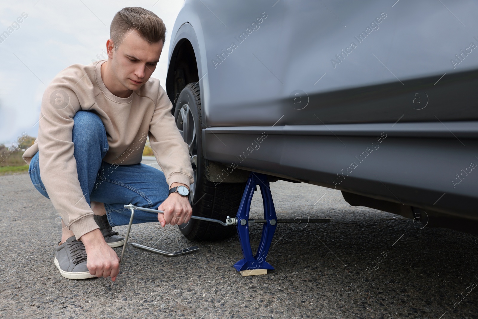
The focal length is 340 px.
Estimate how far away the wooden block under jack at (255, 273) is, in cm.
126.9
